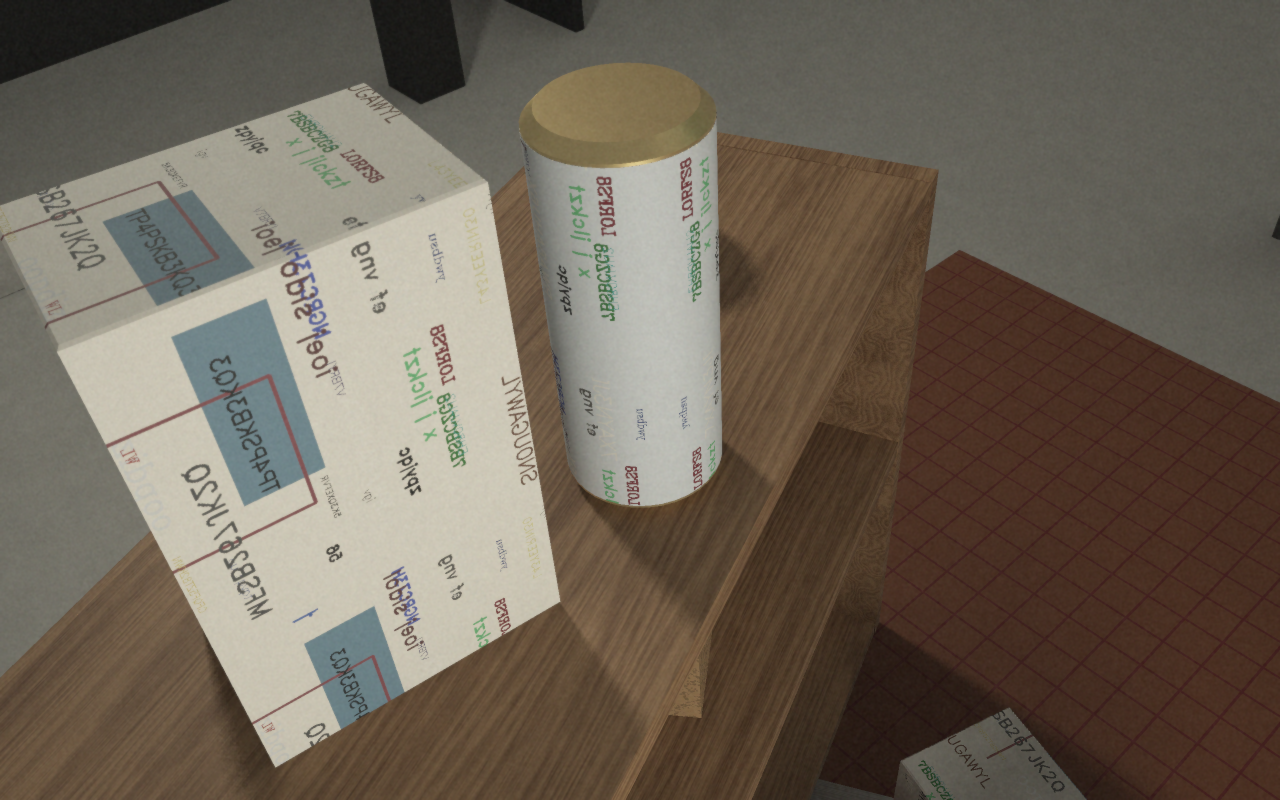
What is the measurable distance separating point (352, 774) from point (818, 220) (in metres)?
0.303

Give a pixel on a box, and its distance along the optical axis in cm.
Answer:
(306, 397), 24.6 cm

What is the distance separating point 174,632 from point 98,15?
3.412 metres

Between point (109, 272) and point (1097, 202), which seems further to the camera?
point (1097, 202)

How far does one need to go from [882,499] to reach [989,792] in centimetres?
16.9

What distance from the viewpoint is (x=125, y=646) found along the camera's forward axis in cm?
33.9

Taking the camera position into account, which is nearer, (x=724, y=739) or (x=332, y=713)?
(x=332, y=713)

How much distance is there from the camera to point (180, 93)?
2.999 metres

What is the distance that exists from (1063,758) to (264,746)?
516 mm

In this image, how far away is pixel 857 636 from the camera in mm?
718

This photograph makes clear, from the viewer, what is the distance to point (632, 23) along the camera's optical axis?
3.159 metres

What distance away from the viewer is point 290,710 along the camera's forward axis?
0.971ft

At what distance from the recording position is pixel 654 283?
30.5cm

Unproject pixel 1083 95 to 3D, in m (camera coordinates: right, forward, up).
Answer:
(1.065, 2.687, 0.731)

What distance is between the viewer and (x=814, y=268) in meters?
0.463

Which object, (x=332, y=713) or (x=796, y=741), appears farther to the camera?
(x=796, y=741)

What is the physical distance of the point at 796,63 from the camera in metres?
2.908

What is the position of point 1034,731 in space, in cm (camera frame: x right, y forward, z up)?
(23.7, 67.3, -19.9)
